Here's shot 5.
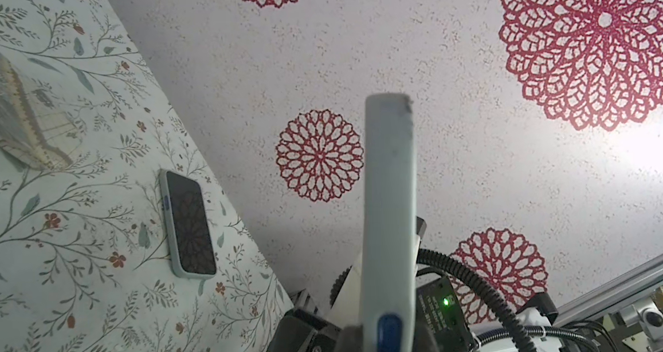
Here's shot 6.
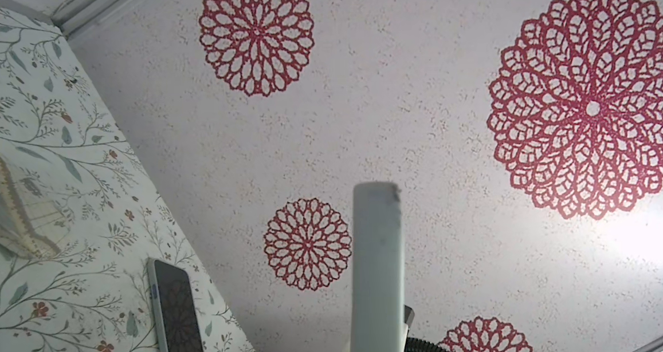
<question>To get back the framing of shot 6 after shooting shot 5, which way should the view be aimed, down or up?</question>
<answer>up</answer>
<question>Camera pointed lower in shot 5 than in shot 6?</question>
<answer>yes</answer>
